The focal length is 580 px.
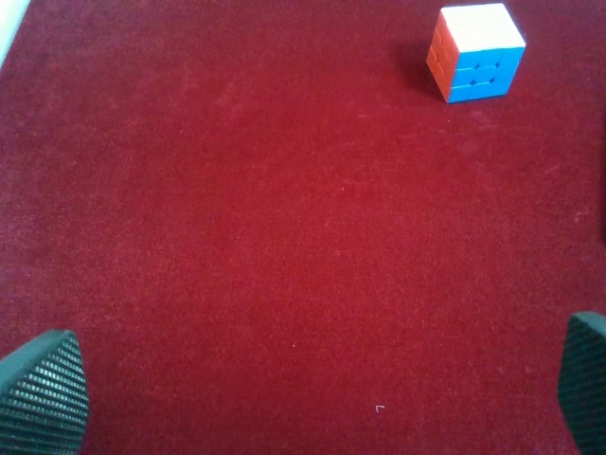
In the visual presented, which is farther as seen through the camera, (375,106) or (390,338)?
(375,106)

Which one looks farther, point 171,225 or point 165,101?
point 165,101

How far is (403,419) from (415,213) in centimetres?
15.6

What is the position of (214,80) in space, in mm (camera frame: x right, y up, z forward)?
(-81, 132, 513)

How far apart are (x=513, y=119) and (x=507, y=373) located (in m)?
0.230

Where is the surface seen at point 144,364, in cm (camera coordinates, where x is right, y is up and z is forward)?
(-10.2, -8.6, 36.9)

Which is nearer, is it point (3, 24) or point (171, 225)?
point (171, 225)

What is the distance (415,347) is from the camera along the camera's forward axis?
38.1cm

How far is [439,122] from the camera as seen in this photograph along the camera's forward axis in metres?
0.494

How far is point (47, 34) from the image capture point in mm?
538

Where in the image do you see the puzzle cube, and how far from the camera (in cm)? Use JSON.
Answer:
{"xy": [477, 52], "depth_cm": 45.8}

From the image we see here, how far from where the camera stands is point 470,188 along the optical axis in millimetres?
456

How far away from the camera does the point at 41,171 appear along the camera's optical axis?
17.73 inches

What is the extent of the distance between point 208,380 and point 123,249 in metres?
0.117

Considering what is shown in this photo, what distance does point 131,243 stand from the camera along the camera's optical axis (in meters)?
0.418

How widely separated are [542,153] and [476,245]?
0.372ft

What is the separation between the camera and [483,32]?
18.40 inches

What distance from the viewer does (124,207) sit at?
0.435 m
